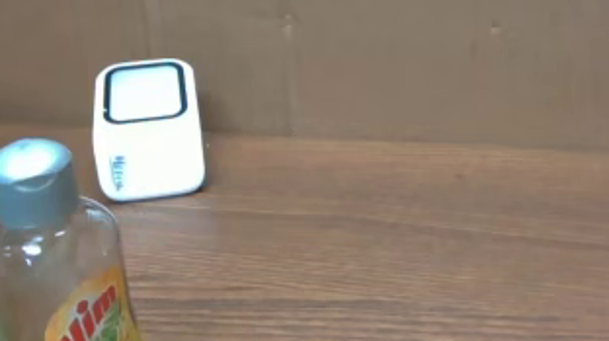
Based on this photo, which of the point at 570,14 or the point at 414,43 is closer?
the point at 570,14

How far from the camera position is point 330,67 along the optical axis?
2.014 feet

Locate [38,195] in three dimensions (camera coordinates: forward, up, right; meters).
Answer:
(0.234, -0.009, -0.099)

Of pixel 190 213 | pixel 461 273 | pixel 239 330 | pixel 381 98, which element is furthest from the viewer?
pixel 381 98

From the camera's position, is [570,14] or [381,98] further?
[381,98]

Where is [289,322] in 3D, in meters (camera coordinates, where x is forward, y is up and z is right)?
(0.394, -0.094, -0.009)

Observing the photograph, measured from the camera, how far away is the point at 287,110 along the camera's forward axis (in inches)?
25.47

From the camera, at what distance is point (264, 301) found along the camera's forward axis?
0.415m

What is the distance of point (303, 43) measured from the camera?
0.609 metres

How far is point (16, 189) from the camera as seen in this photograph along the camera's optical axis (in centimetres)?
23.1

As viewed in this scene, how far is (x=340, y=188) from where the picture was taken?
55.0cm

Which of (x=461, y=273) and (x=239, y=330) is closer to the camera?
(x=239, y=330)

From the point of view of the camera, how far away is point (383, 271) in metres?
0.438

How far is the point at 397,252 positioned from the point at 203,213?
16.4 cm

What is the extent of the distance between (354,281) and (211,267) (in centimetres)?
10.2

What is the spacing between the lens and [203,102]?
667 millimetres

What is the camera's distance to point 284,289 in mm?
425

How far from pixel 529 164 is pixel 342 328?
27.6 cm

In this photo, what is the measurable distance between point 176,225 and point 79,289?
255 mm

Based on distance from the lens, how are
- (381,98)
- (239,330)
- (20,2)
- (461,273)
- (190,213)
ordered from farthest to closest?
(20,2) → (381,98) → (190,213) → (461,273) → (239,330)

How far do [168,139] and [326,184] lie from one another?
5.57 inches

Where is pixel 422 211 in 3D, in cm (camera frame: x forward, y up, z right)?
(50.9, -3.3, 9.5)

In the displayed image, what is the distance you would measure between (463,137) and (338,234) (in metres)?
0.200
